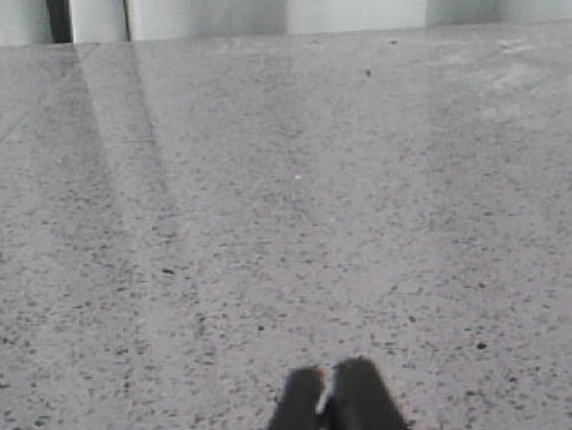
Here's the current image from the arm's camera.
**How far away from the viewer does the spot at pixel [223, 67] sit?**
About 57.7 cm.

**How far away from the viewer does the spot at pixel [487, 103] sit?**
About 47.8 cm.

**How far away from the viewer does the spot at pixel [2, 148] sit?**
About 46.9 cm.

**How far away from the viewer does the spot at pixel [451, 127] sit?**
About 44.7 cm.

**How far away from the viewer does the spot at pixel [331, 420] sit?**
About 9.5 cm.

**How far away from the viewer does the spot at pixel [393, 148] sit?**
About 42.8 cm.

